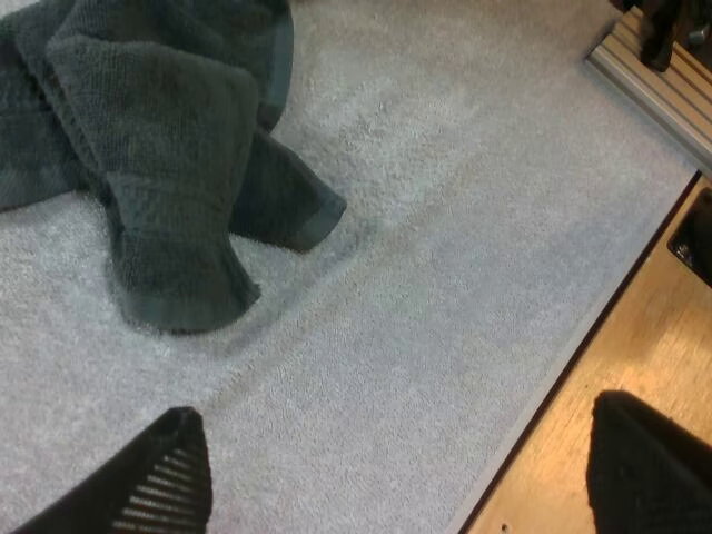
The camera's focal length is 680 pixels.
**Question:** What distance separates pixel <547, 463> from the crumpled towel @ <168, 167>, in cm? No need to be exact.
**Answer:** ~26 cm

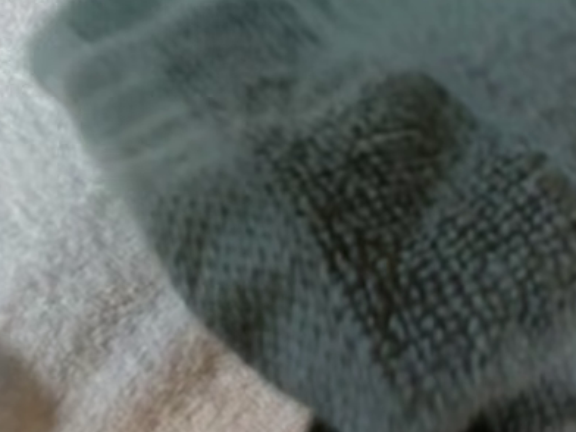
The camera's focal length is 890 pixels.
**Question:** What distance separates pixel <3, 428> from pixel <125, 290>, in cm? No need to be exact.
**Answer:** ~7 cm

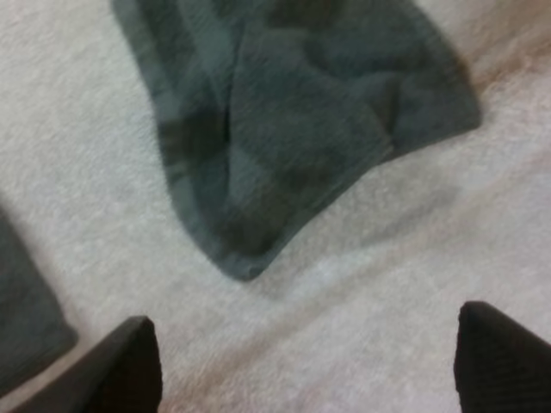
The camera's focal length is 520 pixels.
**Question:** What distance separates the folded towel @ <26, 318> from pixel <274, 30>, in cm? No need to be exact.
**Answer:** ~24 cm

